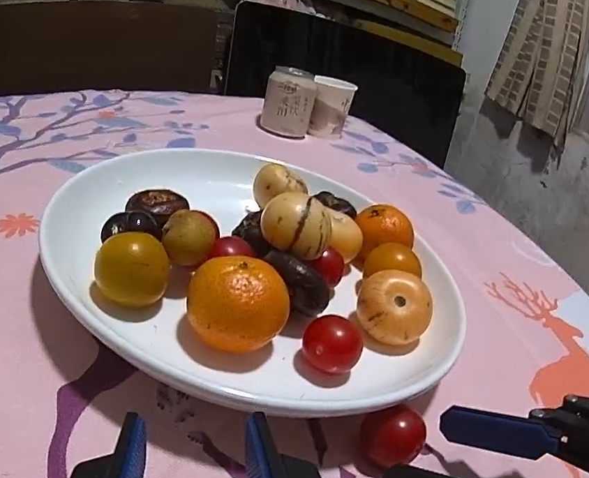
Out of pixel (409, 289) and pixel (91, 75), which is closer in?
A) pixel (409, 289)
B) pixel (91, 75)
A
camera to pixel (495, 160) longer than camera to pixel (266, 40)?
A) Yes
B) No
A
whether pixel (45, 102) is farther from the viewer than pixel (404, 10)
A) No
B) Yes
A
In this image, is pixel (40, 38) over 2000 millimetres away from the camera?
A) No
B) Yes
A
Kindly provide the distance between pixel (495, 160) and pixel (266, 40).
A) 1016 millimetres
B) 2048 millimetres
A
